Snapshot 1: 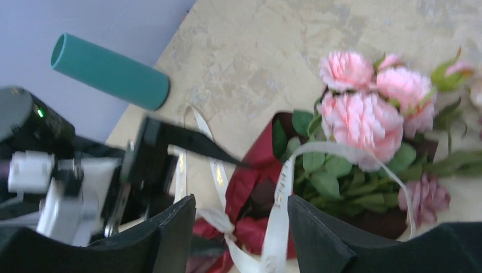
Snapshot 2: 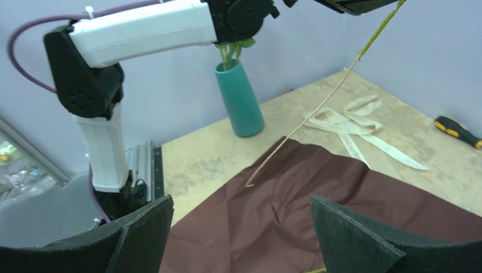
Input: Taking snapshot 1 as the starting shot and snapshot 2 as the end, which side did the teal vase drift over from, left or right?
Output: Left.
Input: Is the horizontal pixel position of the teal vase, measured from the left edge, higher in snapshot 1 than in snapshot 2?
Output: No.
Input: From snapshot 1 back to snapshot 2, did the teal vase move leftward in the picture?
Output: No.
